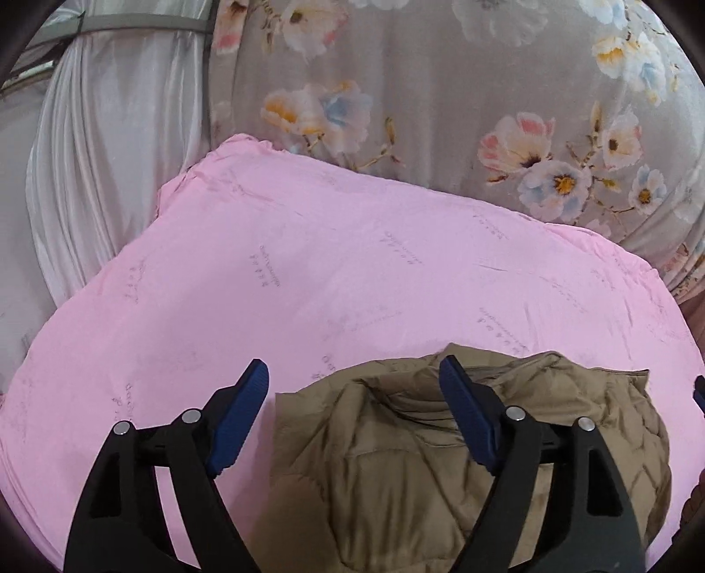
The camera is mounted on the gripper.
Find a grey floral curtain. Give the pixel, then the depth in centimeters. (440, 79), 42.4 cm
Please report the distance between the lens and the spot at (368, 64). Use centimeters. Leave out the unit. 43.5
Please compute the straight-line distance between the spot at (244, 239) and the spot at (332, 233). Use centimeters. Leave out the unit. 14.9
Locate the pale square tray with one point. not in the image
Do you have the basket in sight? no
